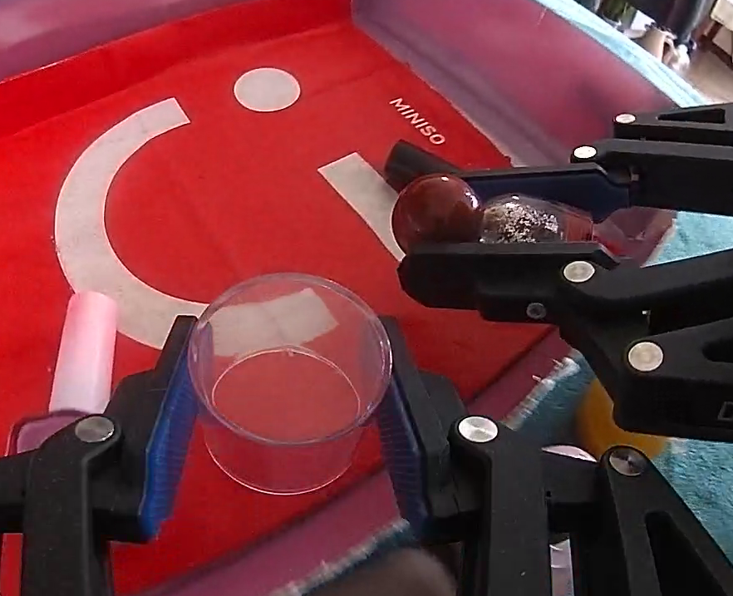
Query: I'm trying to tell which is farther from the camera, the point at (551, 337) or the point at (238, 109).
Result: point at (238, 109)
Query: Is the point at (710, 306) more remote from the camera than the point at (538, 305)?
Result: Nope
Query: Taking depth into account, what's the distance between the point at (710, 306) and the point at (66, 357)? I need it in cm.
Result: 15.9
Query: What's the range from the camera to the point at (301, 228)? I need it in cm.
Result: 19.0
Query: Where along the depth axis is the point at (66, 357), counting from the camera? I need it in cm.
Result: 12.7
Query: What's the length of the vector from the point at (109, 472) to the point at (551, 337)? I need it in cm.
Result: 15.6
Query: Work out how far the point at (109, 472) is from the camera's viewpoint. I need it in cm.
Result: 7.1
